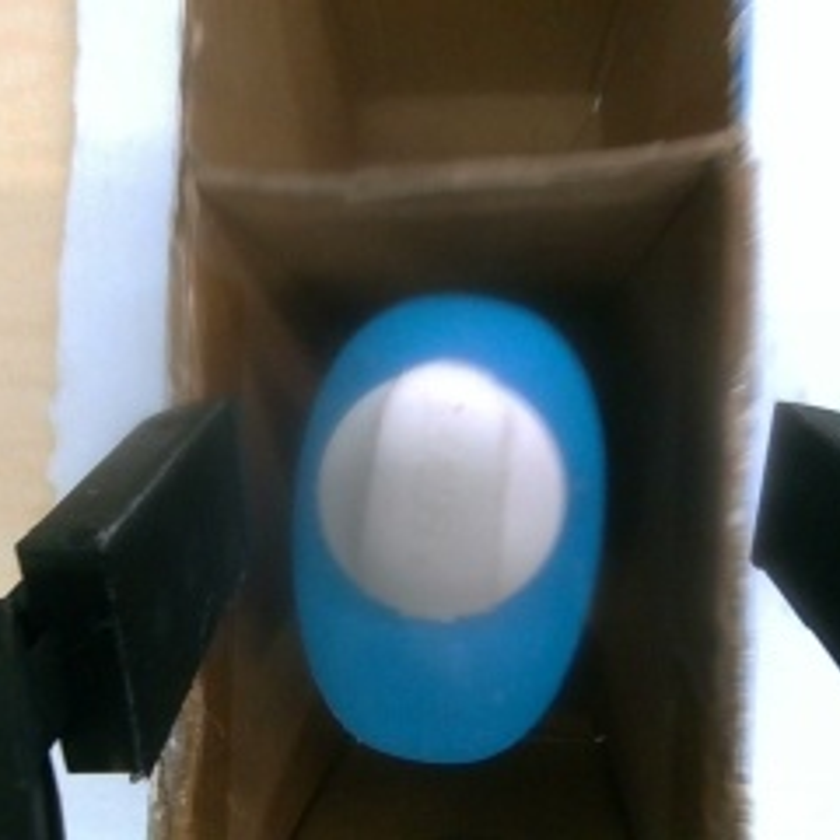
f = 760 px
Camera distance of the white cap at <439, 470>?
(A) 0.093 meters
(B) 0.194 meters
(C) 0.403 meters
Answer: (A)
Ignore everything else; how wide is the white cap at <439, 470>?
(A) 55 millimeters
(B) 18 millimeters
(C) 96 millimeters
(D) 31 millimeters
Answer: (D)
